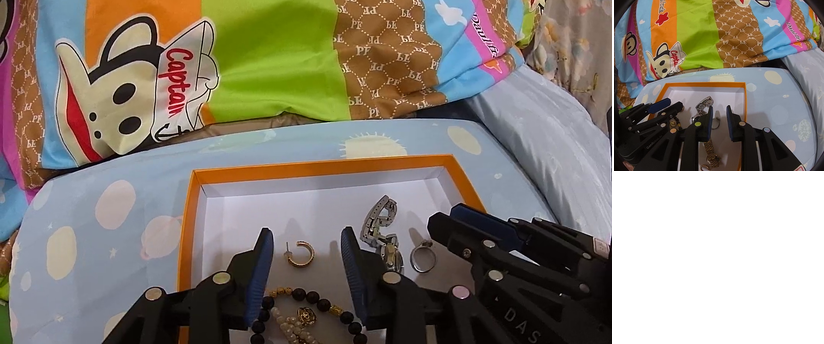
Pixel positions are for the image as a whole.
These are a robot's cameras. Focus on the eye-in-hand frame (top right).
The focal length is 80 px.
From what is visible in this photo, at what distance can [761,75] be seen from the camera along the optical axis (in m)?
0.190

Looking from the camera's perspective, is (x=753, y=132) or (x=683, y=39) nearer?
(x=753, y=132)

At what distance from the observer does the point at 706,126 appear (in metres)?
0.077

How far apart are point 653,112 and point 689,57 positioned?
21.7 centimetres

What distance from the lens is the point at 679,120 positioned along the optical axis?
0.151 metres

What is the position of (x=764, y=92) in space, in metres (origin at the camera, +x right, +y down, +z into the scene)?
(0.098, 0.009, 0.157)

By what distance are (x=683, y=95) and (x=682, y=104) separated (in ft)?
0.204

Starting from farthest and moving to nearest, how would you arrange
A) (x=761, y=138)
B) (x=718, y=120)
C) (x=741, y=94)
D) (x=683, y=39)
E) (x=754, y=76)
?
(x=683, y=39) > (x=754, y=76) > (x=741, y=94) > (x=718, y=120) > (x=761, y=138)

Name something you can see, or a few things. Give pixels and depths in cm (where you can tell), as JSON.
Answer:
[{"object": "pale blue pillow", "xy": [807, 73]}, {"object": "ring", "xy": [716, 123]}, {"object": "gold watch", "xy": [711, 153], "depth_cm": 9.7}]

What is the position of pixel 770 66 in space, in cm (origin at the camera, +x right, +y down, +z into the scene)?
(16.4, -7.1, 22.0)

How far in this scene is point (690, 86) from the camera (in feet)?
0.606

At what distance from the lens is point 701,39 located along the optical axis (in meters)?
0.230

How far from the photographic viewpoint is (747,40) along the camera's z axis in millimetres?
191

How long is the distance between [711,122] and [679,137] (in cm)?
4.3

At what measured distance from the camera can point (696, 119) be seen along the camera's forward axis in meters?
0.136

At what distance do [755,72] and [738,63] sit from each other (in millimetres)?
63

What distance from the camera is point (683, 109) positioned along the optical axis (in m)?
0.166

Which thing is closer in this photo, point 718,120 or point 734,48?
point 718,120
